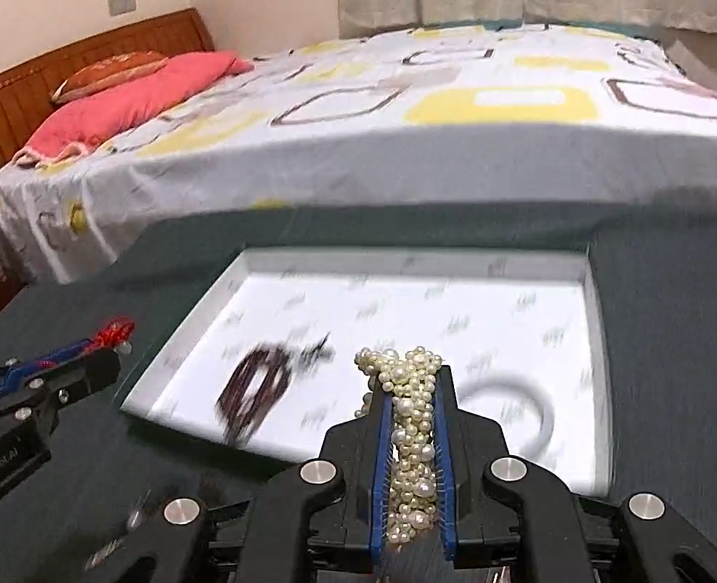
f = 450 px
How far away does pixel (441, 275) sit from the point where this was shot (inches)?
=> About 14.8 inches.
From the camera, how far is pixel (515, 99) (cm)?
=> About 55.3 centimeters.
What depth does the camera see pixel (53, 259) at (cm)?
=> About 96.6 centimeters.
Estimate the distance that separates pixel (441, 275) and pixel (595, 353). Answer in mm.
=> About 151 millimeters.
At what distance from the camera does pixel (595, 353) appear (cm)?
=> About 26.3 centimeters.
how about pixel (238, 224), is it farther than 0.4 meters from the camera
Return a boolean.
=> True
